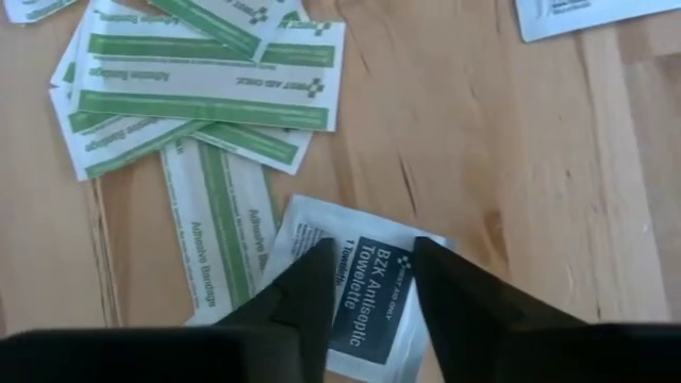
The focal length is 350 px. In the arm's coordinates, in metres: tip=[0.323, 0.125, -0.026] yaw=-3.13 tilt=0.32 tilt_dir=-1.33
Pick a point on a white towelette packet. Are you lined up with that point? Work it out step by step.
White towelette packet: at (366, 287)
Going straight down, the gripper lands at: (380, 250)
Error right in the image ≈ -0.004 m
Error up in the image ≈ -0.011 m
Image right, in the arm's axes = (cos(yaw), sin(yaw)) = (cos(-3.13), sin(-3.13)) = (-1.000, -0.012)
Image up, in the arm's axes = (-sin(yaw), cos(yaw)) = (0.012, -1.000)
Move = error right × image right + error up × image up = -0.004 × (-1.000, -0.012) + (-0.011) × (0.012, -1.000) = (0.004, 0.011) m
Target = tip + move = (0.323, 0.125) + (0.004, 0.011) = (0.327, 0.136) m
Distance to move = √(0.004² + 0.011²) = 0.012 m
Lined up (within 0.02 m)? 0.012 < 0.02, so yes
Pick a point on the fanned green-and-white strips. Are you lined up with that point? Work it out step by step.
Fanned green-and-white strips: at (202, 79)
Going straight down, the gripper lands at: (380, 250)
Error right in the image ≈ -0.056 m
Error up in the image ≈ 0.055 m
Image right, in the arm's axes = (cos(yaw), sin(yaw)) = (cos(-3.13), sin(-3.13)) = (-1.000, -0.012)
Image up, in the arm's axes = (-sin(yaw), cos(yaw)) = (0.012, -1.000)
Move = error right × image right + error up × image up = -0.056 × (-1.000, -0.012) + 0.055 × (0.012, -1.000) = (0.057, -0.054) m
Target = tip + move = (0.323, 0.125) + (0.057, -0.054) = (0.380, 0.071) m
Distance to move = √(0.057² + (-0.054)²) = 0.079 m
Lined up (within 0.02 m)? 0.079 ≥ 0.02, so no
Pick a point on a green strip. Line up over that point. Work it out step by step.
Green strip: at (218, 207)
Going straight down, the gripper lands at: (380, 250)
Error right in the image ≈ -0.053 m
Error up in the image ≈ 0.014 m
Image right, in the arm's axes = (cos(yaw), sin(yaw)) = (cos(-3.13), sin(-3.13)) = (-1.000, -0.012)
Image up, in the arm's axes = (-sin(yaw), cos(yaw)) = (0.012, -1.000)
Move = error right × image right + error up × image up = -0.053 × (-1.000, -0.012) + 0.014 × (0.012, -1.000) = (0.053, -0.013) m
Target = tip + move = (0.323, 0.125) + (0.053, -0.013) = (0.376, 0.112) m
Distance to move = √(0.053² + (-0.013)²) = 0.055 m
Lined up before the move (within 0.02 m)? 0.055 ≥ 0.02, so no
